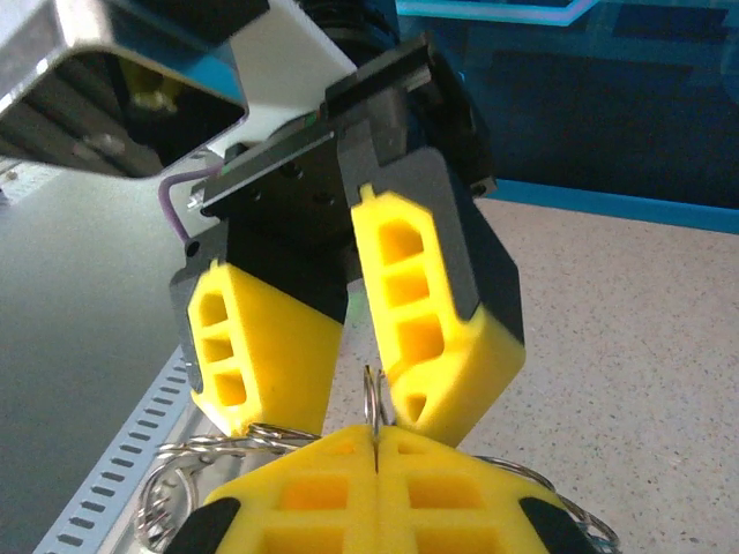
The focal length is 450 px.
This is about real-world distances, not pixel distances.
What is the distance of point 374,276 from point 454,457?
4.4 cm

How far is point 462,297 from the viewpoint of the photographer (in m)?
0.095

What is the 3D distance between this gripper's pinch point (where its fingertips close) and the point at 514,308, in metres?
0.051

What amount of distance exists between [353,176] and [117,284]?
1.508ft

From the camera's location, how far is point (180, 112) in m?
0.091

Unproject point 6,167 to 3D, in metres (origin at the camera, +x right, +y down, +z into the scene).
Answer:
(-0.526, -0.164, 0.644)

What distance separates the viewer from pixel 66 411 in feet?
1.216

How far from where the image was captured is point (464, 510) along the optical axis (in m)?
0.061

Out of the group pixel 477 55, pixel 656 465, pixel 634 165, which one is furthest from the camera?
pixel 634 165

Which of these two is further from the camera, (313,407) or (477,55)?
(477,55)

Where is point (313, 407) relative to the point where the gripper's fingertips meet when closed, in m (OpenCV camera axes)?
(-0.019, 0.004, 0.046)

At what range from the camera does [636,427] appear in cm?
36.4

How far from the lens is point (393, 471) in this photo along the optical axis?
0.071 meters

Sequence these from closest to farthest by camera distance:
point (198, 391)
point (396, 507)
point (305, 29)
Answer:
point (396, 507)
point (305, 29)
point (198, 391)

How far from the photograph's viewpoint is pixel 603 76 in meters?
0.552

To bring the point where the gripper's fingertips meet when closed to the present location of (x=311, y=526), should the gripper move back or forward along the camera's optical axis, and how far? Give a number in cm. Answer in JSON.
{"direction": "back", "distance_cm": 3.4}

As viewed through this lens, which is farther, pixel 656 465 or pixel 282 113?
pixel 656 465

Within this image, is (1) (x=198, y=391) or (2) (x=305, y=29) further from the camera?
(1) (x=198, y=391)

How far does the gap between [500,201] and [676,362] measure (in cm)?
29.0

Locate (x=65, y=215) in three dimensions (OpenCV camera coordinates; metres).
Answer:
(-0.394, -0.086, 0.576)

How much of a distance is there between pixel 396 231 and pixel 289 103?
0.054 meters

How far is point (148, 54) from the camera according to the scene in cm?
7.5

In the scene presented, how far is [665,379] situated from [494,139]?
15.10 inches

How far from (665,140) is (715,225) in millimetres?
129

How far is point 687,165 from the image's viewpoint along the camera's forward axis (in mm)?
596

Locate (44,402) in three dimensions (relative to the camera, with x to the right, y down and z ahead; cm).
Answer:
(-27.5, 10.2, 37.7)

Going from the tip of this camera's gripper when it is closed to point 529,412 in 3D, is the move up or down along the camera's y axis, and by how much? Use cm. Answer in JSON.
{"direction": "down", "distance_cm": 7.4}
